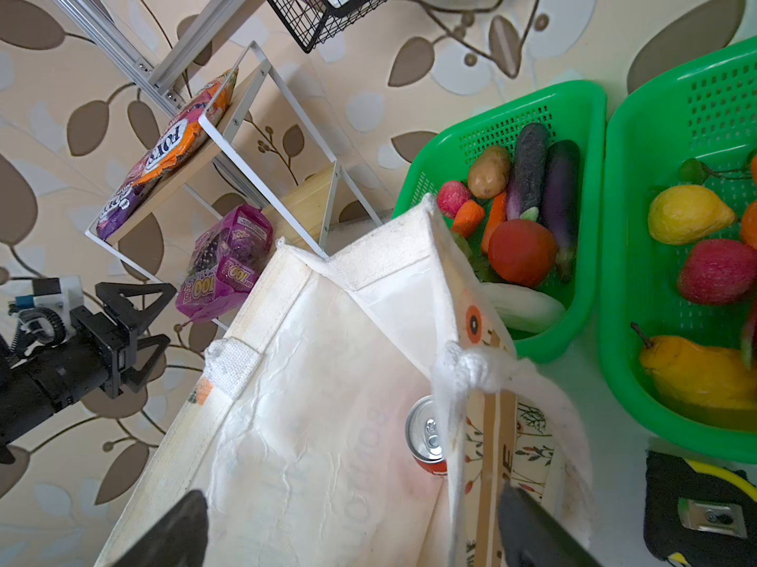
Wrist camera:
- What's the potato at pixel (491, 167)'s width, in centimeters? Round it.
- 5 centimeters
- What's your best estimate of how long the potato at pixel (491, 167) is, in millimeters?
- 75 millimeters
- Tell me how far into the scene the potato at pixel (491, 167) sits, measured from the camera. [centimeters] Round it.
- 50 centimeters
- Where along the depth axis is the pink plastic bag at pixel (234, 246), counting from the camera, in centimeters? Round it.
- 54 centimeters
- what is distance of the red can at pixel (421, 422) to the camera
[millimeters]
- 317 millimeters
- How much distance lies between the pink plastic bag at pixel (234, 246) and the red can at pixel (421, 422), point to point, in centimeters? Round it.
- 38 centimeters
